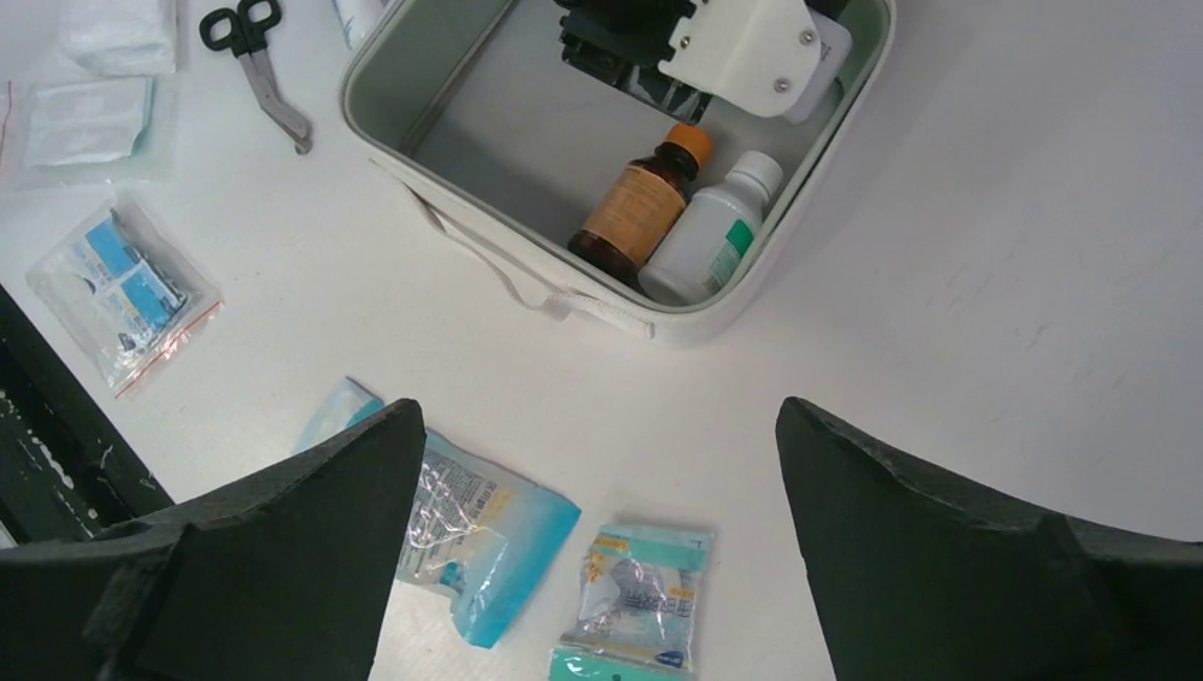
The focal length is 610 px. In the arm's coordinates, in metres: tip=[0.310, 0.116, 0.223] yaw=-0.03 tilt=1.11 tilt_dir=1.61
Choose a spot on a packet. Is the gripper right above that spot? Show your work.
Packet: at (629, 641)
Going straight down, the gripper lands at: (647, 446)
Offset right in the picture ≈ -0.011 m
Offset up in the picture ≈ -0.105 m
Picture right, in the arm's axes = (cos(yaw), sin(yaw)) = (cos(-0.03), sin(-0.03)) = (1.000, -0.030)
Picture up, in the arm's axes = (-sin(yaw), cos(yaw)) = (0.030, 1.000)
Move = offset right × picture right + offset up × picture up = -0.011 × (1.000, -0.030) + (-0.105) × (0.030, 1.000) = (-0.014, -0.105) m
New position = tip + move = (0.310, 0.116) + (-0.014, -0.105) = (0.296, 0.011) m
Distance to move = √((-0.014)² + (-0.105)²) = 0.106 m
Lined up (within 0.02 m)? 0.106 ≥ 0.02, so no
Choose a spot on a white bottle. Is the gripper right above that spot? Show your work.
White bottle: at (691, 268)
Going straight down, the gripper lands at: (647, 446)
Offset right in the picture ≈ 0.028 m
Offset up in the picture ≈ 0.093 m
Picture right, in the arm's axes = (cos(yaw), sin(yaw)) = (cos(-0.03), sin(-0.03)) = (1.000, -0.030)
Picture up, in the arm's axes = (-sin(yaw), cos(yaw)) = (0.030, 1.000)
Move = offset right × picture right + offset up × picture up = 0.028 × (1.000, -0.030) + 0.093 × (0.030, 1.000) = (0.031, 0.092) m
New position = tip + move = (0.310, 0.116) + (0.031, 0.092) = (0.341, 0.208) m
Distance to move = √(0.031² + 0.092²) = 0.097 m
Lined up (within 0.02 m)? 0.097 ≥ 0.02, so no
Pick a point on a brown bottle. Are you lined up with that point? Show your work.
Brown bottle: at (633, 219)
Going straight down, the gripper lands at: (647, 446)
Offset right in the picture ≈ -0.003 m
Offset up in the picture ≈ 0.124 m
Picture right, in the arm's axes = (cos(yaw), sin(yaw)) = (cos(-0.03), sin(-0.03)) = (1.000, -0.030)
Picture up, in the arm's axes = (-sin(yaw), cos(yaw)) = (0.030, 1.000)
Move = offset right × picture right + offset up × picture up = -0.003 × (1.000, -0.030) + 0.124 × (0.030, 1.000) = (0.001, 0.124) m
New position = tip + move = (0.310, 0.116) + (0.001, 0.124) = (0.311, 0.240) m
Distance to move = √(0.001² + 0.124²) = 0.124 m
Lined up (within 0.02 m)? 0.124 ≥ 0.02, so no
